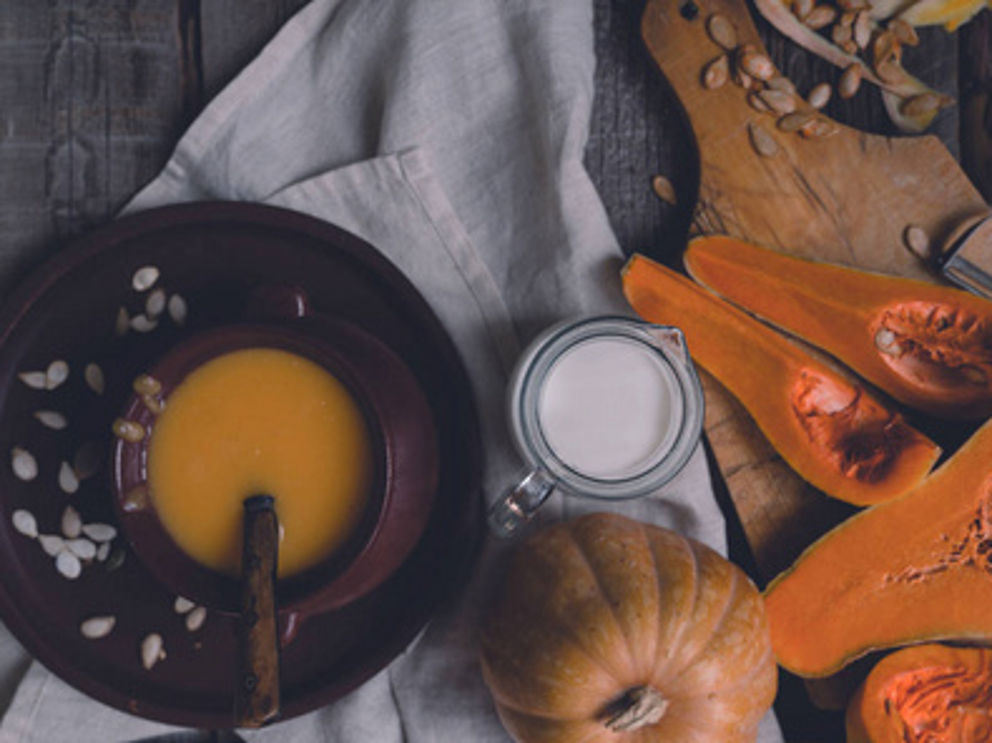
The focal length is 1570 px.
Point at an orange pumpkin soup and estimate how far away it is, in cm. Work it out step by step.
Position in the image: (259, 458)
Opposite edges: (146, 465), (370, 453)
Apparent span = sqrt((370 - 146)**2 + (465 - 453)**2) = 224 px
True span ~ 11.3 cm
Depth = focal length * true span / apparent span = 1570 * 11.3 / 224 = 79.2 cm
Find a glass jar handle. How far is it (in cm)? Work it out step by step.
Position in the image: (521, 503)
Opposite edges: (493, 530), (548, 475)
Apparent span = sqrt((548 - 493)**2 + (530 - 475)**2) = 78 px
True span ~ 4.1 cm
Depth = focal length * true span / apparent span = 1570 * 4.1 / 78 = 82.5 cm
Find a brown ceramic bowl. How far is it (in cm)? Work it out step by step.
Position in the image: (388, 465)
Opposite edges: (131, 545), (425, 402)
Apparent span = sqrt((425 - 131)**2 + (545 - 402)**2) = 327 px
True span ~ 16.4 cm
Depth = focal length * true span / apparent span = 1570 * 16.4 / 327 = 78.7 cm
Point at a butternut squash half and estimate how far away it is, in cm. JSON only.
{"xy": [880, 325], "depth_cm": 87.4}
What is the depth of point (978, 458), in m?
0.85
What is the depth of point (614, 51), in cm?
91.4
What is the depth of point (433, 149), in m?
0.89
